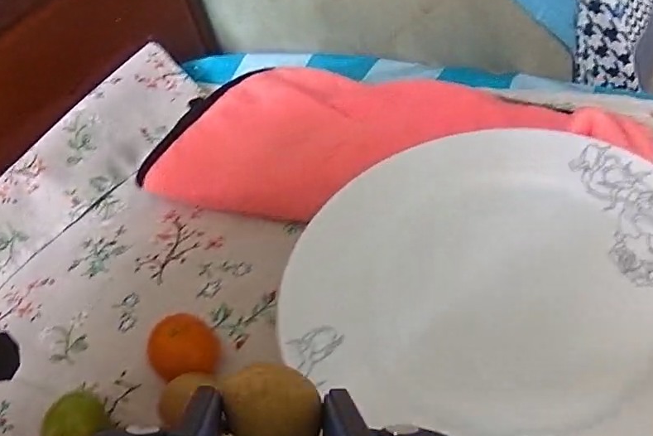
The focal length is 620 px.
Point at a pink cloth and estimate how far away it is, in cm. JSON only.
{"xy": [278, 139], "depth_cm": 34.8}
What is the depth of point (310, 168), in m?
0.33
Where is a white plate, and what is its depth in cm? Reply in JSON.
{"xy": [494, 288], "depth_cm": 25.8}
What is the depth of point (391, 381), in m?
0.24
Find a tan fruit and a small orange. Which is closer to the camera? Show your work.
Tan fruit: pixel (274, 404), depth ≈ 13.0 cm
Small orange: pixel (182, 341), depth ≈ 26.5 cm
Depths: 13.0 < 26.5
Answer: tan fruit
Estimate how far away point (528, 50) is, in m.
0.38
